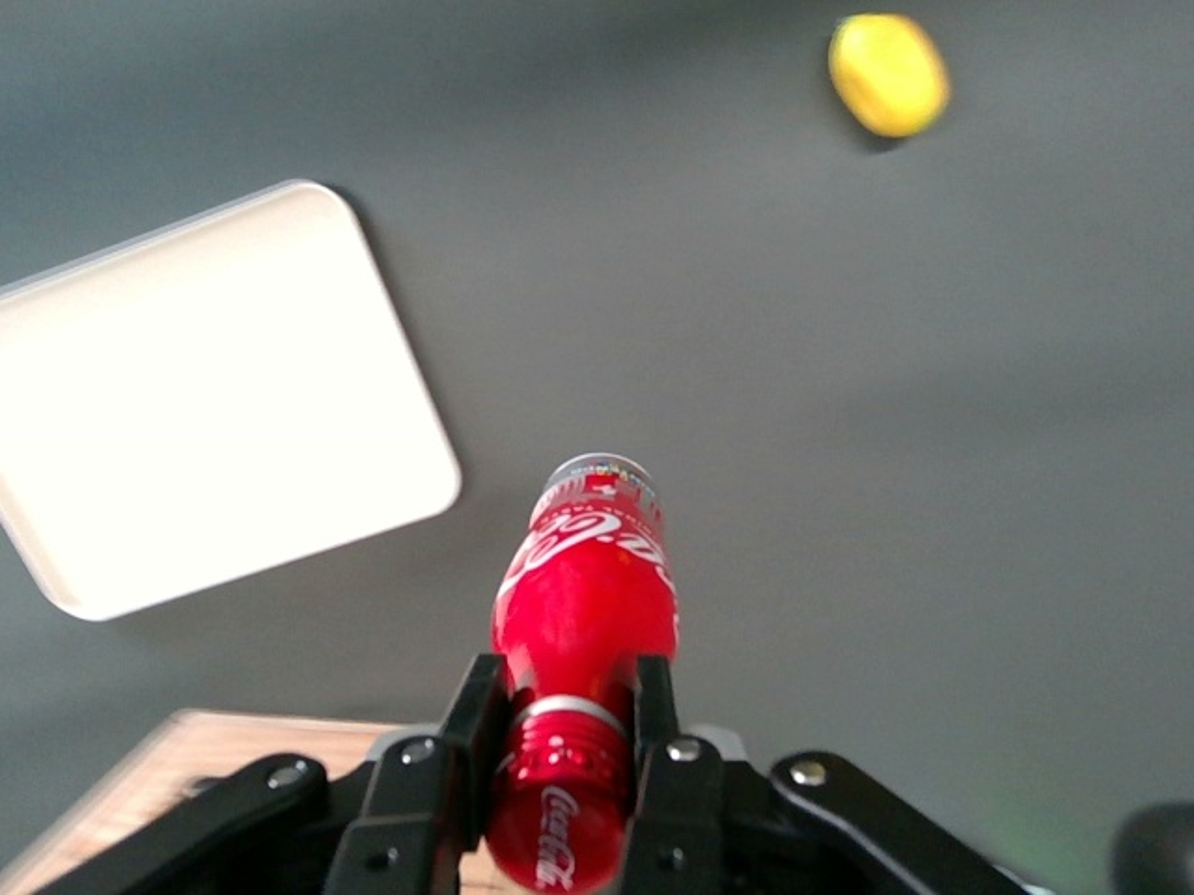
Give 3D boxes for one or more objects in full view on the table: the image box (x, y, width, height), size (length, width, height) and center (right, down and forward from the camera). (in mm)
- yellow lemon: [828, 13, 122, 125]; [86, 60, 30]; [192, -247, 471] mm

